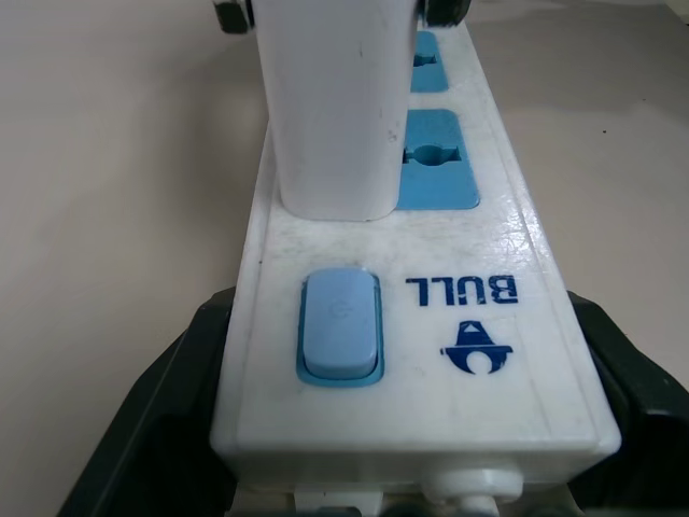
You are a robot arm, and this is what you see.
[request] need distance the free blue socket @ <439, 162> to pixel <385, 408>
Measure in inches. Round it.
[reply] 2 in.
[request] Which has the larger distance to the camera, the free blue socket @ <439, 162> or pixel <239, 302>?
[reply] The free blue socket @ <439, 162>.
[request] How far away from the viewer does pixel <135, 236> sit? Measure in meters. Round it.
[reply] 0.11 m.
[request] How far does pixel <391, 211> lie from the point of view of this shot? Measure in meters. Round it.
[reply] 0.08 m.
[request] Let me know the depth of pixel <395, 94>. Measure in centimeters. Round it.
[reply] 6 cm.
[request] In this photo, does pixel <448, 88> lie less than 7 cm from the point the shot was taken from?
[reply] No.
